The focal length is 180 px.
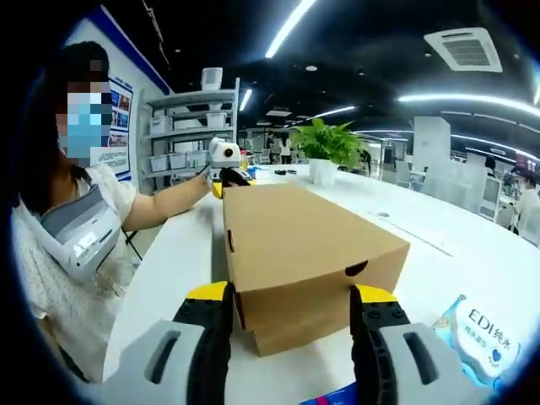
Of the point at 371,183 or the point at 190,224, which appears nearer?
the point at 190,224

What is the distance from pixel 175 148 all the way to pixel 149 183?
170.3 centimetres

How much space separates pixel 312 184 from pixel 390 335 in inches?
33.69

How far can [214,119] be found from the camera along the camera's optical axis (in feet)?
7.342

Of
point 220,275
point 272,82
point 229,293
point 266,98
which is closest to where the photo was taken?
point 229,293

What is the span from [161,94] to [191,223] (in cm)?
344.6

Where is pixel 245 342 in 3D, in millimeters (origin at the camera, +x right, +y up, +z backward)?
(-38, -131, -129)

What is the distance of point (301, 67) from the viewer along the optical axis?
2572 mm

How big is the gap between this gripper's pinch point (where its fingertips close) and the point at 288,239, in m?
0.033

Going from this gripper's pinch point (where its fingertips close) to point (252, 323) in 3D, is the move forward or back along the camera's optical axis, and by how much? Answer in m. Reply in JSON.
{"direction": "back", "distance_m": 0.035}

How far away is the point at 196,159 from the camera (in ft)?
7.352

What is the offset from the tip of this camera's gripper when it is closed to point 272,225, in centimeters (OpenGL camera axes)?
(-2.3, 3.7, -3.8)

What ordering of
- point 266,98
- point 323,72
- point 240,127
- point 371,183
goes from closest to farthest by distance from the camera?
point 371,183, point 323,72, point 266,98, point 240,127

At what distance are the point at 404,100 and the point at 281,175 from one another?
161.24 inches

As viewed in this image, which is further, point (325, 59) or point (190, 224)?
point (325, 59)

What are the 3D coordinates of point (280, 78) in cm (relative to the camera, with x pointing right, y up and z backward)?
(-8.5, 276.9, -313.1)

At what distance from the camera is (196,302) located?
0.251 ft

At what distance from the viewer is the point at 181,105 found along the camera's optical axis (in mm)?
2221

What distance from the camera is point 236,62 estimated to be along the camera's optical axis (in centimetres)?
236.9

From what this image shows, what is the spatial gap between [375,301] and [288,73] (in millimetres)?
3929

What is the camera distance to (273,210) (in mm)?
207

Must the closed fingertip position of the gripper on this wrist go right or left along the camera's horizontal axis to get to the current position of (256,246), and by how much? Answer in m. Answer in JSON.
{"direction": "left", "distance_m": 0.032}

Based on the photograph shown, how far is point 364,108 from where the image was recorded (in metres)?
4.195

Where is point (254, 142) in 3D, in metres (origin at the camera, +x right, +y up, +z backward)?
(-0.982, 2.102, -5.492)

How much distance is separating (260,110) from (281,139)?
121.2 centimetres

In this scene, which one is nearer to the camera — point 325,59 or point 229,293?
point 229,293

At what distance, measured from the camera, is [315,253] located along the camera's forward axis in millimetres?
121
